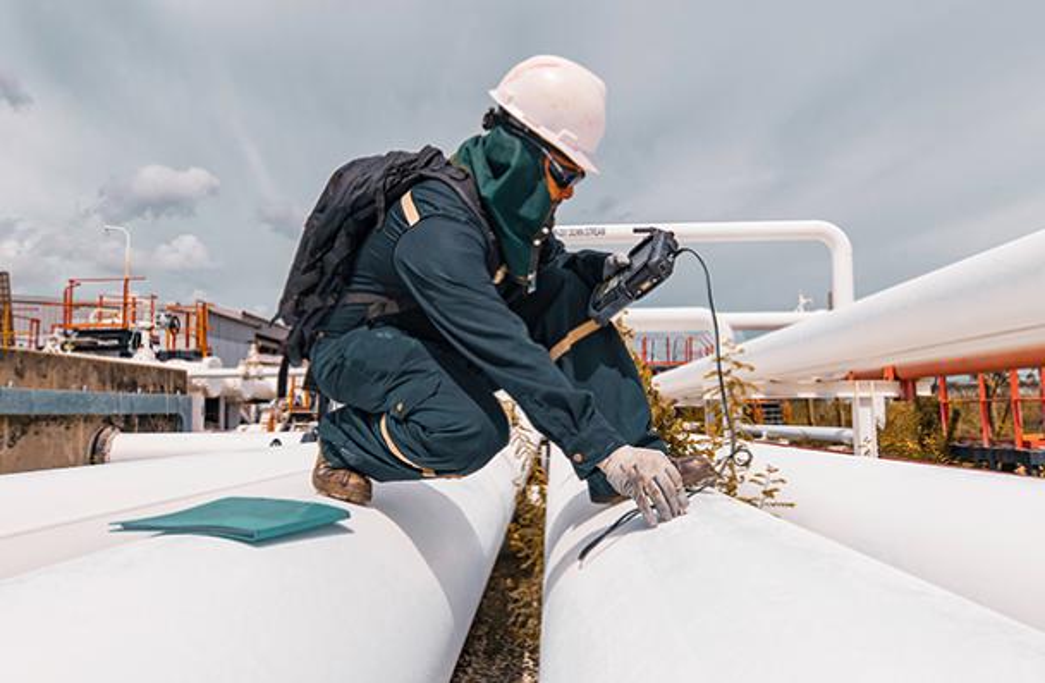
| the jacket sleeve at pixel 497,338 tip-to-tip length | 0.50 m |
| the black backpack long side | 0.55 m |
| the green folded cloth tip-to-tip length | 0.35 m |
